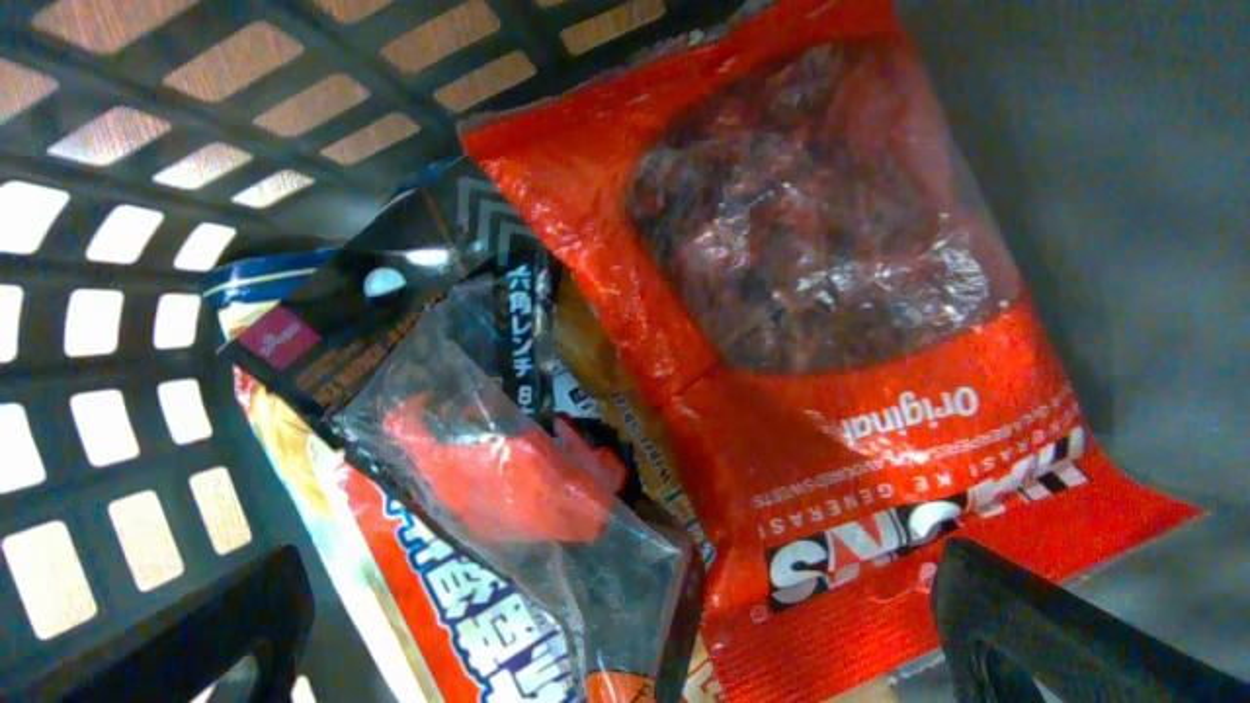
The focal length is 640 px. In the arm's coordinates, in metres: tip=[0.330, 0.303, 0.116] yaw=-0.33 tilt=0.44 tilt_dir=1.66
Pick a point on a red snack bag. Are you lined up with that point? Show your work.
Red snack bag: at (739, 184)
Going straight down, the gripper lands at: (668, 481)
Gap right in the image ≈ 0.015 m
Gap up in the image ≈ 0.067 m
Image right, in the arm's axes = (cos(yaw), sin(yaw)) = (cos(-0.33), sin(-0.33)) = (0.946, -0.324)
Image up, in the arm's axes = (-sin(yaw), cos(yaw)) = (0.324, 0.946)
Move = gap right * image right + gap up * image up = 0.015 * (0.946, -0.324) + 0.067 * (0.324, 0.946) = (0.036, 0.059) m
Target = tip + move = (0.330, 0.303) + (0.036, 0.059) = (0.366, 0.362) m
Length of the move = sqrt(0.036^2 + 0.059^2) = 0.069 m
Lined up (within 0.02 m)? 0.069 >= 0.02, so no
